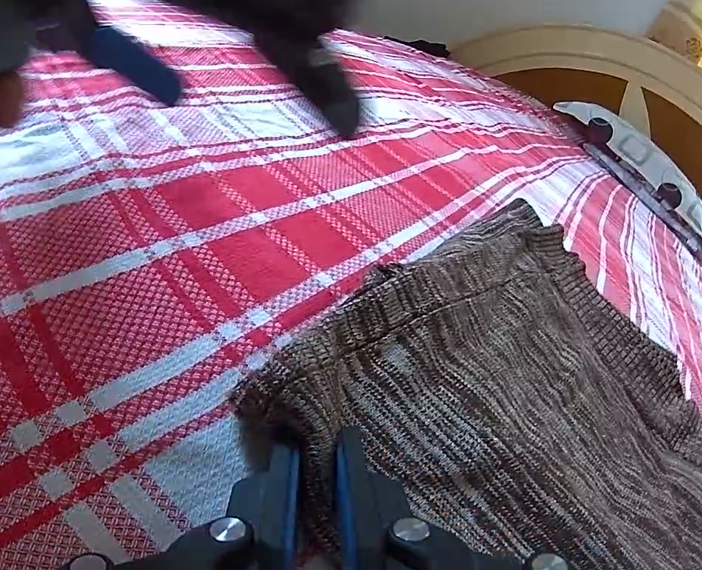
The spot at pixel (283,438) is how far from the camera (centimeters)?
11.0cm
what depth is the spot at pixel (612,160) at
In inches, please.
43.8in
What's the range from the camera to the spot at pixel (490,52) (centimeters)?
154.6cm
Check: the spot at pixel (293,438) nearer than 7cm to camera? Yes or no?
no
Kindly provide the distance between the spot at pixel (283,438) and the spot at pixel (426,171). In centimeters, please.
26.0cm
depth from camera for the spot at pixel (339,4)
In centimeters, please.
8.1cm
